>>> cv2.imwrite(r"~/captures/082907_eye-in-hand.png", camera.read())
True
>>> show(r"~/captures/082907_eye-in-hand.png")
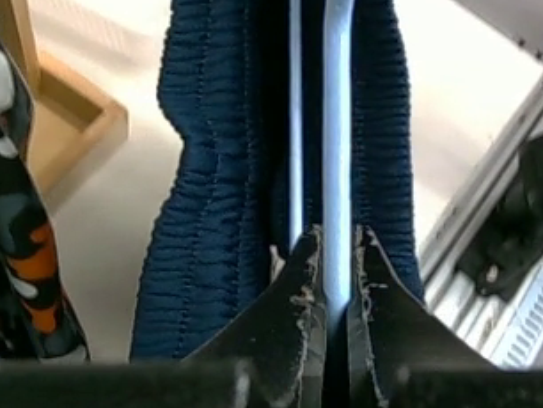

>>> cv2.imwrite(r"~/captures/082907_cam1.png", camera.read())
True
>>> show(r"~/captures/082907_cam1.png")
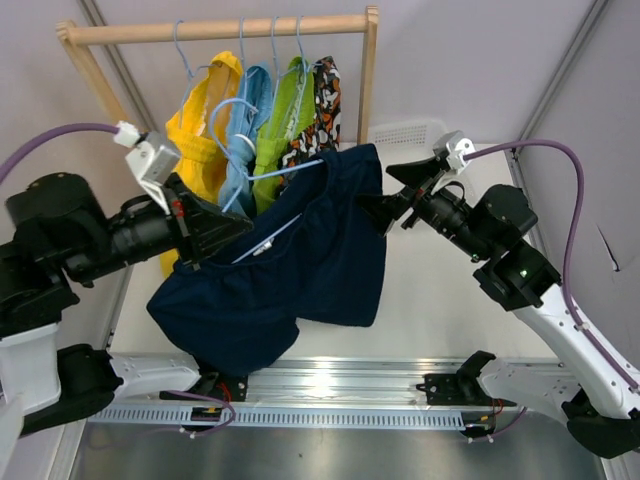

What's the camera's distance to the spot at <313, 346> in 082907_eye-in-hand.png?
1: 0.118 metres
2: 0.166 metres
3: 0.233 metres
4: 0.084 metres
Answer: 4
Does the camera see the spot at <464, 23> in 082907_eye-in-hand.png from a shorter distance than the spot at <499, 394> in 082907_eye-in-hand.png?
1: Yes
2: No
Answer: 2
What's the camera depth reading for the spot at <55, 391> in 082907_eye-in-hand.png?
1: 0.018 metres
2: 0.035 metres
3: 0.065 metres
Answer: 2
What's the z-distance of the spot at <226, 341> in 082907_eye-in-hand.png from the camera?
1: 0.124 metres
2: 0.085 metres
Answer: 2
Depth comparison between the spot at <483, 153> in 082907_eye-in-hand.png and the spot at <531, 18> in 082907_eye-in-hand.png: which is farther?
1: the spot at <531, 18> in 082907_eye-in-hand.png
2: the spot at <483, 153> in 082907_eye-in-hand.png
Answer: 1
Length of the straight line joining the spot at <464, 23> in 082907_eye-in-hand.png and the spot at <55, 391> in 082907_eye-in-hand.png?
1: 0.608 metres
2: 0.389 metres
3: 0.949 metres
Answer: 3
